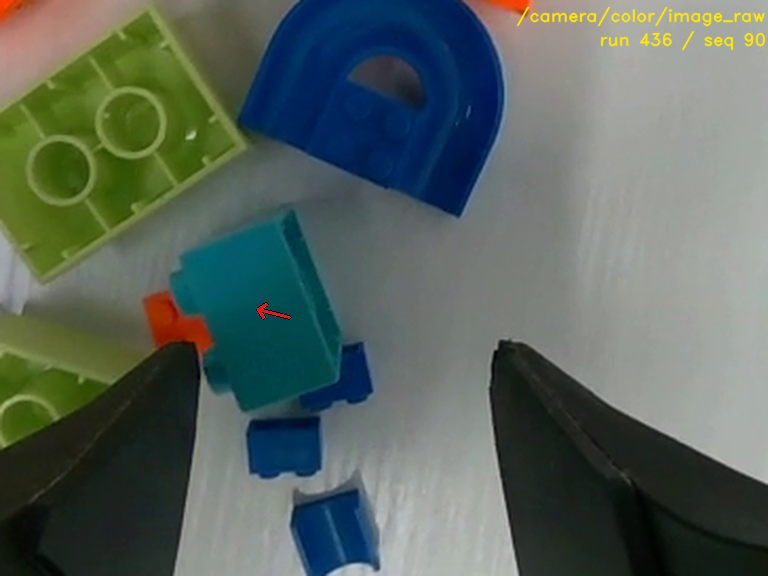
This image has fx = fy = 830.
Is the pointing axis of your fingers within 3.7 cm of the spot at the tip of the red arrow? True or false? true
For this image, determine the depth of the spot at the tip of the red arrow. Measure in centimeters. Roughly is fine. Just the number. 15
